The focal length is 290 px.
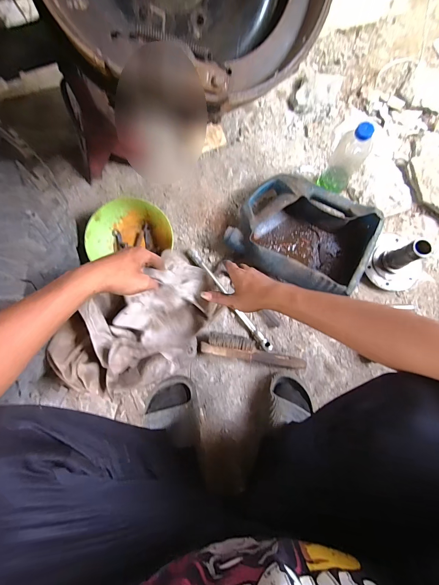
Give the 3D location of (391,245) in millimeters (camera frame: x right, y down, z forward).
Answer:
(418, -114, 708)

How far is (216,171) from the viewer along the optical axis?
753 mm

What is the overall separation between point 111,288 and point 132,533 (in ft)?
0.931

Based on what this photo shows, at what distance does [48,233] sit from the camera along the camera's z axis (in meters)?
0.553

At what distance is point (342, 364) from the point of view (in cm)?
67.4

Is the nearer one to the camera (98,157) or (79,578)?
(79,578)

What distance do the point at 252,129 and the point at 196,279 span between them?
18.32 inches

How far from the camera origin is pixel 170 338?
21.90 inches

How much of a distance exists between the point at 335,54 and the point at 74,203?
810 millimetres

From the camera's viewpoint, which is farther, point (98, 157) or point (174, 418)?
point (98, 157)

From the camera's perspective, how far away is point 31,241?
0.526m

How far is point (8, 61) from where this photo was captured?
45.7 centimetres

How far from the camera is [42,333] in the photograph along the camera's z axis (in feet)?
1.077

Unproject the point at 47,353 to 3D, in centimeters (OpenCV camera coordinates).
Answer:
(-34.2, 12.2, 58.1)

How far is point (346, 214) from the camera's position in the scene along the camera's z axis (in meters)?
0.695

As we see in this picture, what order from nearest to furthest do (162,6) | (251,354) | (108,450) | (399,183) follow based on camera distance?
(162,6), (108,450), (251,354), (399,183)

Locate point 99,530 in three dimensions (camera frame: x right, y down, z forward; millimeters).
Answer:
(-120, 238, 291)

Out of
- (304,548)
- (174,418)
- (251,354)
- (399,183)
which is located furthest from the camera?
(399,183)

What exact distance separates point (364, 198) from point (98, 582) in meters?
0.836

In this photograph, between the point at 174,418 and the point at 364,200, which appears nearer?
the point at 174,418

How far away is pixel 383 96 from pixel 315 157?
271mm

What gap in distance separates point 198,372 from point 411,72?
966mm

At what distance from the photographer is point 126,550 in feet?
0.971
